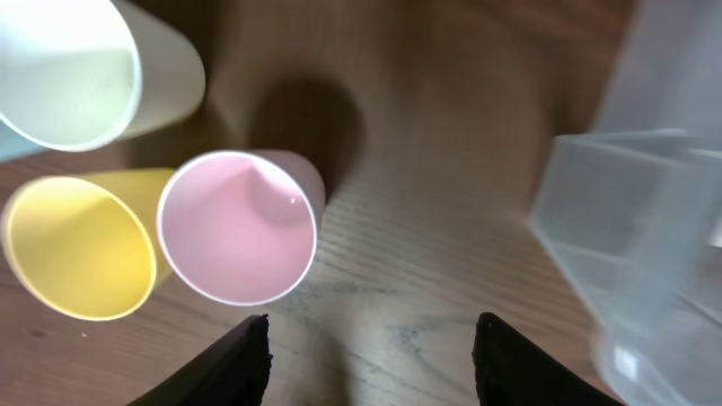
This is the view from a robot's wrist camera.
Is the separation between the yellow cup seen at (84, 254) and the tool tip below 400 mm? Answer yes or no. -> yes
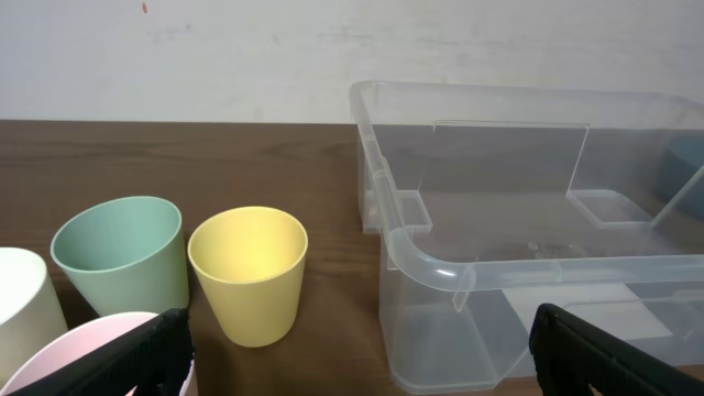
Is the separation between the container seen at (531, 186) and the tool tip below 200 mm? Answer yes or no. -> no
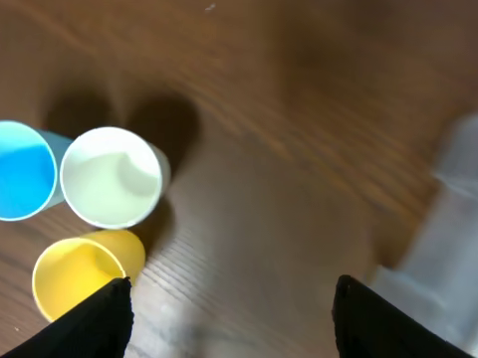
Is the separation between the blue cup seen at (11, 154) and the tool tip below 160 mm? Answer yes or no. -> no
